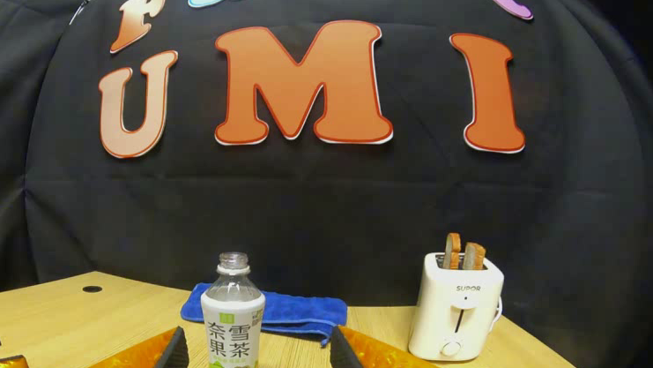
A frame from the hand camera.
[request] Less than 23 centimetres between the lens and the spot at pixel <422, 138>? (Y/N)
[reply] N.
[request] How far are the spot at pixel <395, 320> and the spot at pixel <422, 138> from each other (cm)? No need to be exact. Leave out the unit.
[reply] 39
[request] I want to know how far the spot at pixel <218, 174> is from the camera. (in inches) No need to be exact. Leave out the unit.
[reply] 22
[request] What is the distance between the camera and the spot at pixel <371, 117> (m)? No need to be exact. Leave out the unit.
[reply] 0.52
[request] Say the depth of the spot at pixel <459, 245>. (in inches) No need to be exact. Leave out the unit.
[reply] 16
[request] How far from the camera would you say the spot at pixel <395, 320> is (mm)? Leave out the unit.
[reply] 480
